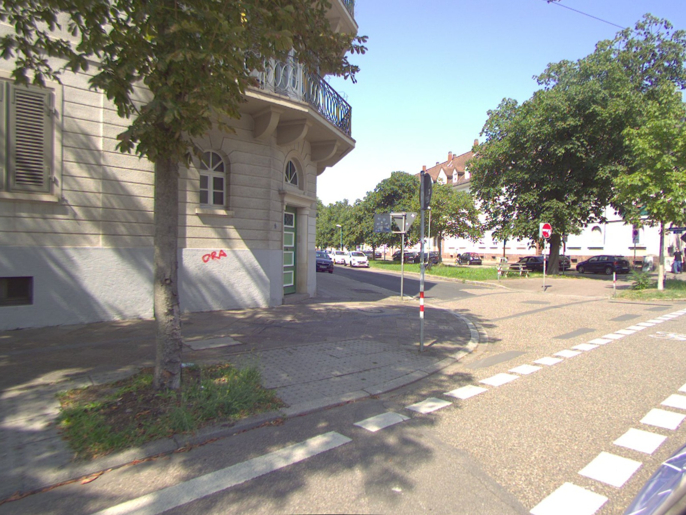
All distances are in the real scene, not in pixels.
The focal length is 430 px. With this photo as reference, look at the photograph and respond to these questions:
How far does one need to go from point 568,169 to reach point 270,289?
68.6 feet

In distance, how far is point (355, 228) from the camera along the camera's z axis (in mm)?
51223

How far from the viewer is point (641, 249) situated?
33532mm

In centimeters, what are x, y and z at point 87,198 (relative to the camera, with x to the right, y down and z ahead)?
(-445, -99, 732)

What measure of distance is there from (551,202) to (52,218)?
24292 mm

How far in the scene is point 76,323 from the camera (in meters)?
7.21

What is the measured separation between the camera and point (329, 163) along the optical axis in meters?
12.8

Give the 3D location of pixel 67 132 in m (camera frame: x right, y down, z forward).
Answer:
(-4.67, -2.04, 7.10)

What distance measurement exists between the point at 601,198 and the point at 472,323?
19693 millimetres

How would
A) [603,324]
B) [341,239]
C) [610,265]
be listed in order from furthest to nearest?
[341,239] → [610,265] → [603,324]

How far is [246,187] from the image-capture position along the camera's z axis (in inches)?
377

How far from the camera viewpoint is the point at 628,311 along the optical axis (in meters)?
11.1

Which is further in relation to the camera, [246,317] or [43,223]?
[246,317]

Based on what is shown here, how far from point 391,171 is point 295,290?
32.1m

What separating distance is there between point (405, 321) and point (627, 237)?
33.4 meters

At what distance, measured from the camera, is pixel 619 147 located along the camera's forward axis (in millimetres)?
23373

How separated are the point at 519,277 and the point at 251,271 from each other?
1781 cm

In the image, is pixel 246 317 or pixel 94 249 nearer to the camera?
pixel 94 249

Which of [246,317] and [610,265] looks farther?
[610,265]

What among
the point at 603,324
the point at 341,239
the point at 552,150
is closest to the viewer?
the point at 603,324

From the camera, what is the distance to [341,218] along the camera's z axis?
60011 mm

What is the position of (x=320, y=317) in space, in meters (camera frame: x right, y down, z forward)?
(-0.50, 1.25, 9.18)

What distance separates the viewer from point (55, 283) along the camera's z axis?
7.00 metres
